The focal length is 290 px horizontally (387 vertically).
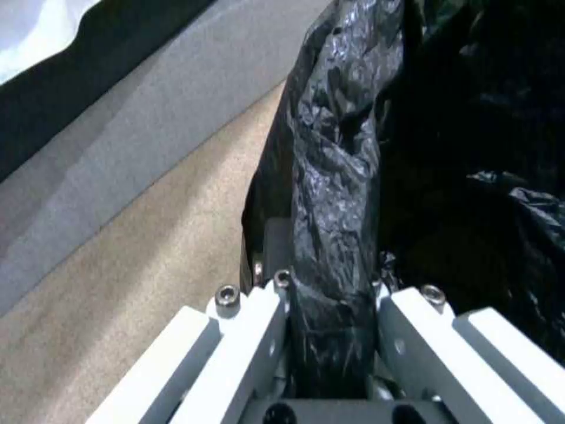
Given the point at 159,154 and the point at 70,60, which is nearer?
the point at 70,60

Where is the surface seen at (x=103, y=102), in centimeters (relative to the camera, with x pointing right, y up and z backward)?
(-24.3, 11.1, -38.7)

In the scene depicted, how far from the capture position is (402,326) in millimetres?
84

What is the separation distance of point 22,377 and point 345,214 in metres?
0.51

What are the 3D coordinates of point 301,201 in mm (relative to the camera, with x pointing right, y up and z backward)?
(7, 3, -103)

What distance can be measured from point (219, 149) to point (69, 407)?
386 mm

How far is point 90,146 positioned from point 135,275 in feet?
0.53

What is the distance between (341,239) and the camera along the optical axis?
0.10 meters

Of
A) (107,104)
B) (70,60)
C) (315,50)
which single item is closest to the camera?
(315,50)

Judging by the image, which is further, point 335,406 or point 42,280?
point 42,280

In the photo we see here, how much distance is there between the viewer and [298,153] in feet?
0.35

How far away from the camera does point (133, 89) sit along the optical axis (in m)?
0.41

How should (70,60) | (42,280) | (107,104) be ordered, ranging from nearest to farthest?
1. (70,60)
2. (107,104)
3. (42,280)

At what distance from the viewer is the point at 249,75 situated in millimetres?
584

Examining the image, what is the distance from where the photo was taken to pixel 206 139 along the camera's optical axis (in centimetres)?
58.0

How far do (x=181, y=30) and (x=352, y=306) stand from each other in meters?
0.44

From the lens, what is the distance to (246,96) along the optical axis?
1.981 feet

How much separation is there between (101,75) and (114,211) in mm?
205

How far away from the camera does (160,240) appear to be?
19.20 inches

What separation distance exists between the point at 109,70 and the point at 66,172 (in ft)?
0.43

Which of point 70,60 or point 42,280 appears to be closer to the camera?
point 70,60

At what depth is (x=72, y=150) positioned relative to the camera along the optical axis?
386 millimetres

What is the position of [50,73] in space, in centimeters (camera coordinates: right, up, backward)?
(-23.7, 10.6, -29.2)
